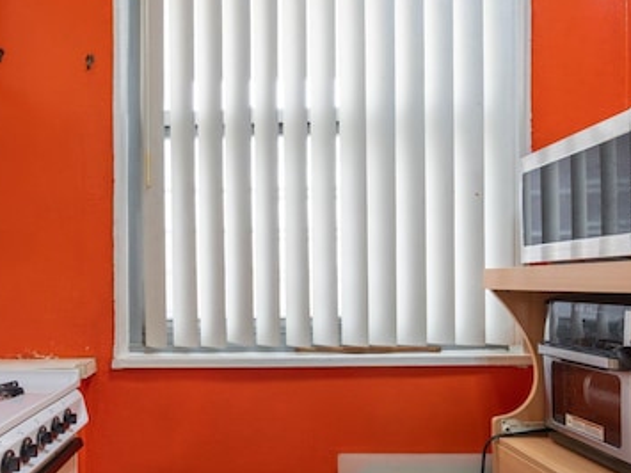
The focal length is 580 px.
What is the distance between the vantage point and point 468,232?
6.57 feet

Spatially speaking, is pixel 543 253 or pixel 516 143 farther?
pixel 516 143

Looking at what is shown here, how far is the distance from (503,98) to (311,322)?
0.96 m

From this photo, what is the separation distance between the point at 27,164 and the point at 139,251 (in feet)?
1.50

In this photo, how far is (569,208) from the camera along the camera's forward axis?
1506 millimetres

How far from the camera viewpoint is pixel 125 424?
5.88ft

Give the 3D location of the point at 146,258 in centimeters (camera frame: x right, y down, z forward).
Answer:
(-56, 7, 187)

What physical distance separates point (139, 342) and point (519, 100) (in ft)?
4.86

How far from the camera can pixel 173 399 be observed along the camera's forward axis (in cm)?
182

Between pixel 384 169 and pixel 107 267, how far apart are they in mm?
952

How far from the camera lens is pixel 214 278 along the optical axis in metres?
1.88

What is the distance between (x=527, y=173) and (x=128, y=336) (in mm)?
1299

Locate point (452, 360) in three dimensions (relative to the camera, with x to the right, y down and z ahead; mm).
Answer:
(425, 397, 1923)

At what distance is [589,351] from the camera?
4.68ft

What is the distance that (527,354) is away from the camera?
1.96 metres

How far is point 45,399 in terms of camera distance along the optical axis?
139 centimetres

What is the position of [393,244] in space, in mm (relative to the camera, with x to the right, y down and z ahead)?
(243, 30, 1954)

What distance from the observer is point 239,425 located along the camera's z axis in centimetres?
184

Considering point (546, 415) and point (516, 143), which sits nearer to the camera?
point (546, 415)

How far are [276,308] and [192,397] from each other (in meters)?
0.39
